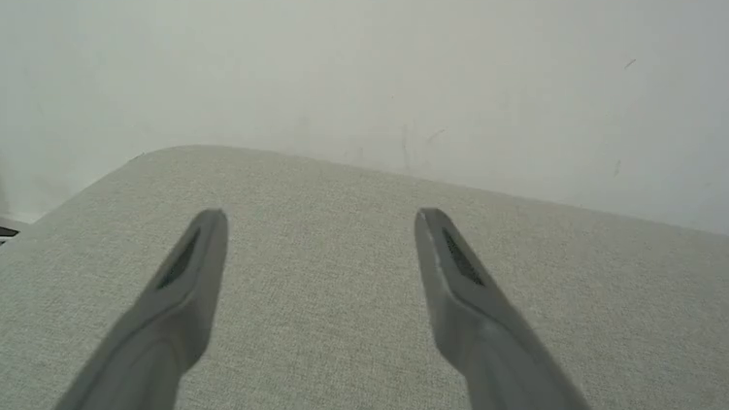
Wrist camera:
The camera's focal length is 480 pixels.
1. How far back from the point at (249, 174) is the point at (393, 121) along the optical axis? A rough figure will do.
The gap is 17 centimeters.
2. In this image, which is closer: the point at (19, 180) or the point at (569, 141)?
That's the point at (569, 141).
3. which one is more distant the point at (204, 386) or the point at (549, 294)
My answer is the point at (549, 294).
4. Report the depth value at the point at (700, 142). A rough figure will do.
Close to 57 centimeters.
